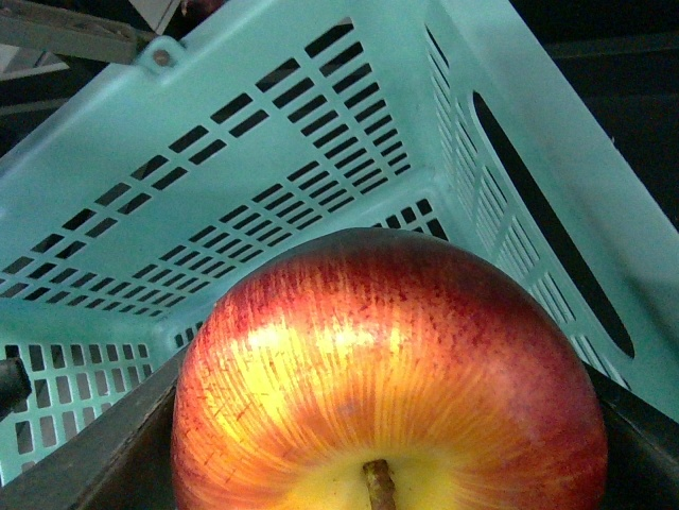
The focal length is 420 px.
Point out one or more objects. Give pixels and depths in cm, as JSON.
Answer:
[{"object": "round red apple", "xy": [387, 394], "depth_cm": 6.0}, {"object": "stubby brown stem", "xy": [377, 485], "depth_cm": 6.5}]

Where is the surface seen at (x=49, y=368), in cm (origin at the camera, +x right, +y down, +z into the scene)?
(-20.4, 7.6, 29.4)

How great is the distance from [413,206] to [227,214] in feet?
0.48

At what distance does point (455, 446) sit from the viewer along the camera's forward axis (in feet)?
0.20

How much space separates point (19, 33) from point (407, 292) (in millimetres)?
185

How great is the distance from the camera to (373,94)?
0.825 ft

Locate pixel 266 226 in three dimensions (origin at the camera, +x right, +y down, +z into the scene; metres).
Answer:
(-0.056, -0.026, 0.327)

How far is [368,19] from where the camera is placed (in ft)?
0.66

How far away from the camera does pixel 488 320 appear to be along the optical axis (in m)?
0.06

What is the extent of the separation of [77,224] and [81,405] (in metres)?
0.14

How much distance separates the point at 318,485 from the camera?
0.07 m

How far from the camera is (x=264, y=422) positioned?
0.200 ft

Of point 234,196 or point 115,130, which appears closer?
point 115,130

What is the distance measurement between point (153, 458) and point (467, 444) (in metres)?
0.05

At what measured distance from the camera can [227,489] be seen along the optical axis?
0.06 metres

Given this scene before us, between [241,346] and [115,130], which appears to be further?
[115,130]

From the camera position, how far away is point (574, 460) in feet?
0.20

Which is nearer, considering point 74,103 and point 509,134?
point 509,134
